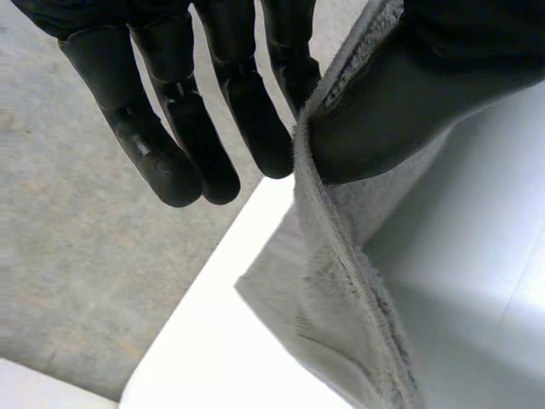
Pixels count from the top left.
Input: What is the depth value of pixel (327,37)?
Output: 29.4 inches
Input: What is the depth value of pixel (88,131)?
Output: 22.5 inches
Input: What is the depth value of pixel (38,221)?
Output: 21.7 inches
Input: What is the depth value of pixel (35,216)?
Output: 21.6 inches
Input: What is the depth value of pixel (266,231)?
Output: 21.0 inches
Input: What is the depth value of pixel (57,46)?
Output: 21.5 inches
